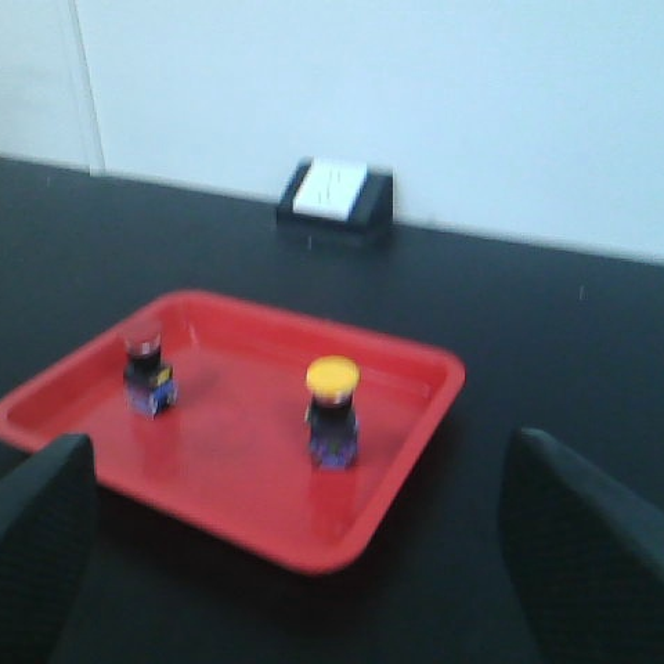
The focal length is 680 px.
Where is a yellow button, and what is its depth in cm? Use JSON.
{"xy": [332, 376], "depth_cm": 49.3}
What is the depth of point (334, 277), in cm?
82.9
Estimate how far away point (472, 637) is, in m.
0.393
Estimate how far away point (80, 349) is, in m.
0.701
